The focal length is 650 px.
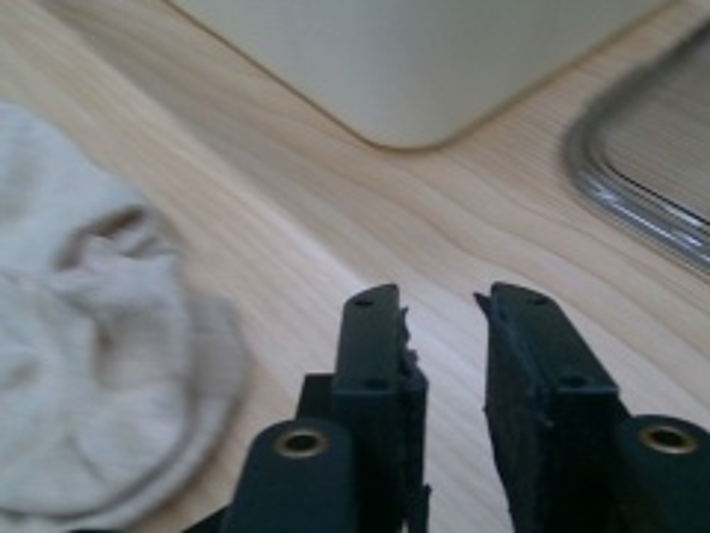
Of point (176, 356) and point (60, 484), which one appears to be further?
point (176, 356)

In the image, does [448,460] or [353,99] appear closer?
[448,460]

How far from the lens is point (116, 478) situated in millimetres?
157

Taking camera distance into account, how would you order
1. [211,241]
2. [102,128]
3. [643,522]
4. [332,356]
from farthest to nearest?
[102,128] → [211,241] → [332,356] → [643,522]

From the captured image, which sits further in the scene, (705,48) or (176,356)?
(705,48)

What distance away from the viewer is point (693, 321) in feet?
0.570

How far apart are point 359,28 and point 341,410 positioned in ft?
0.481

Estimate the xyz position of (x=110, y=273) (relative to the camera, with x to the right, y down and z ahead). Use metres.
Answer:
(-0.074, 0.002, 0.200)

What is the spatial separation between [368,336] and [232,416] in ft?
0.294

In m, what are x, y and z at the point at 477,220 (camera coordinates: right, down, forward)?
(0.039, -0.014, 0.204)

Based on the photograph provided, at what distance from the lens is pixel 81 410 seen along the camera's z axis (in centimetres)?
17.0

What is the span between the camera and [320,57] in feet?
0.720

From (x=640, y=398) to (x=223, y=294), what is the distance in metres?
0.119

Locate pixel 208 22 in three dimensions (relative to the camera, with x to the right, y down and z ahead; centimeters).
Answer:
(-6.1, -10.2, 27.8)

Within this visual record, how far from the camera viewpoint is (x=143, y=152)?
237 millimetres

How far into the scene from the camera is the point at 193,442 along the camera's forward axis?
0.162 m

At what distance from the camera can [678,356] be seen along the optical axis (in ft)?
0.547

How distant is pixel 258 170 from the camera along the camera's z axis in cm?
22.7

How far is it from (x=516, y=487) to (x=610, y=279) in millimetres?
118

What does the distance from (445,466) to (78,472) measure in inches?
3.52

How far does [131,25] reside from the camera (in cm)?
29.6

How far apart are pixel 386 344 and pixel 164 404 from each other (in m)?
0.103

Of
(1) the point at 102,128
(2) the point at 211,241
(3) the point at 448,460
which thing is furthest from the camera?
(1) the point at 102,128
